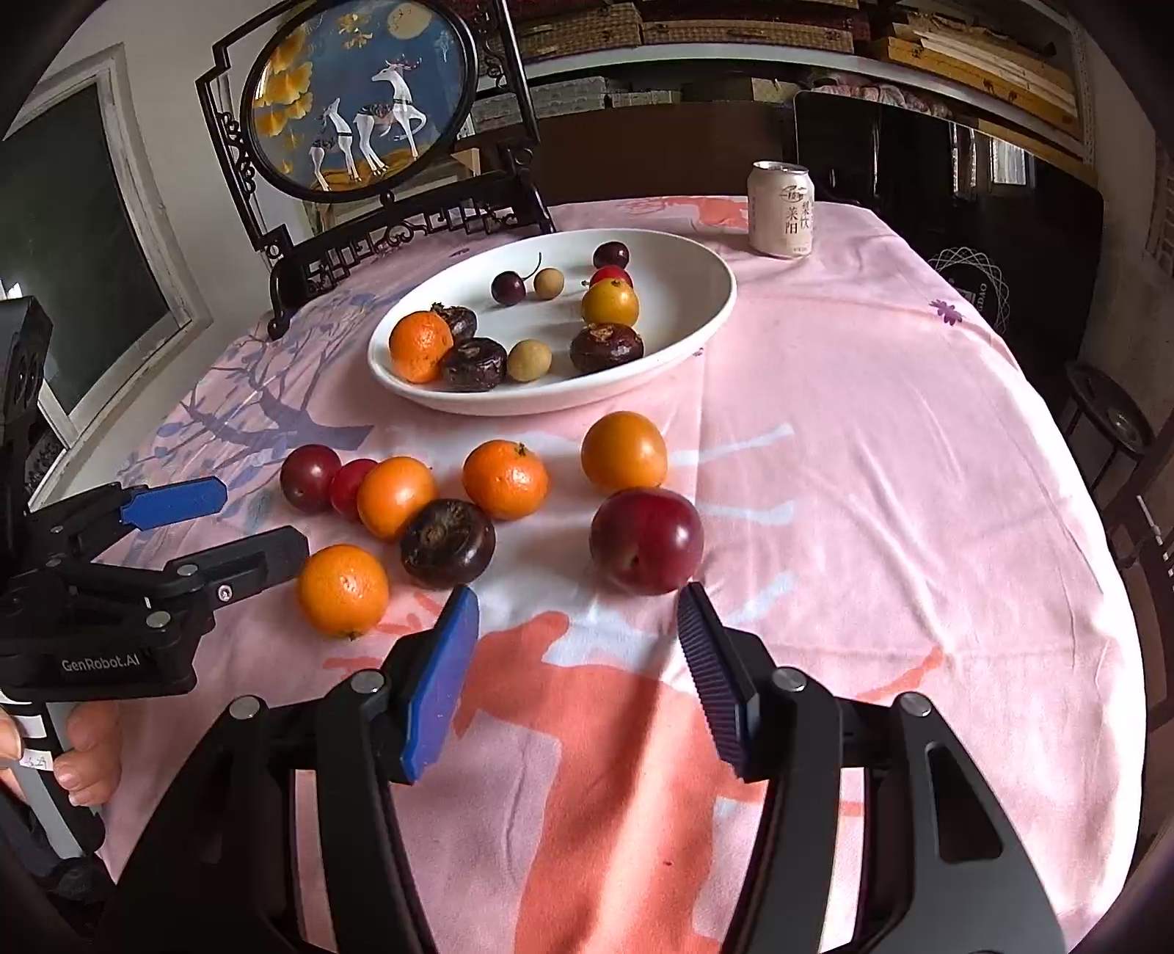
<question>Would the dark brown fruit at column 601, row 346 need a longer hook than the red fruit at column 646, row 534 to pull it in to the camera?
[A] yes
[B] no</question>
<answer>[A]</answer>
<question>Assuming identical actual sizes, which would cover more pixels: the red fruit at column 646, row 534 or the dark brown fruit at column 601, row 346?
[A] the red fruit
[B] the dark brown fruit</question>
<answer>[A]</answer>
